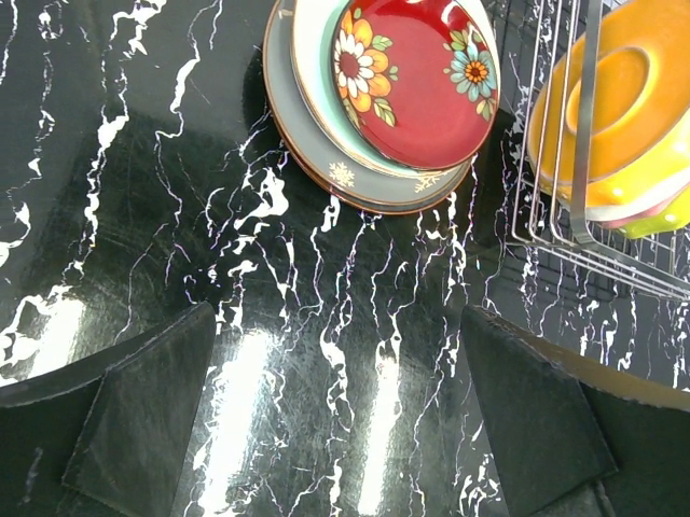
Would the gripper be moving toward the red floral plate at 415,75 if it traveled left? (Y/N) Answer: N
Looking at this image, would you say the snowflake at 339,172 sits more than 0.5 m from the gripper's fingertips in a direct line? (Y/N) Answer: N
